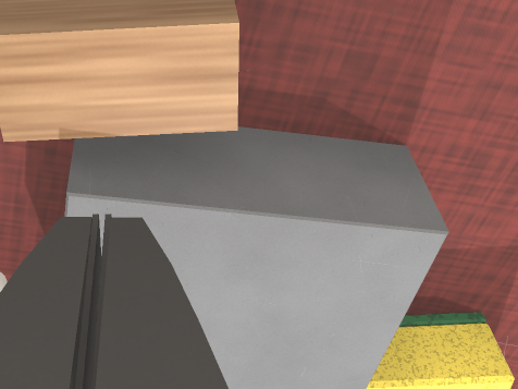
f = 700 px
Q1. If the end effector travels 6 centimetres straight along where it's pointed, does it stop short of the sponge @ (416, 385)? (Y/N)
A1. Y

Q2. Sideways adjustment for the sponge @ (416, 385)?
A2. Right 12.1 centimetres

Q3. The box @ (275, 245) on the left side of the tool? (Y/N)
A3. N

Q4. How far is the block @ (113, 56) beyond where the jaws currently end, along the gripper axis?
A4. 9.7 centimetres

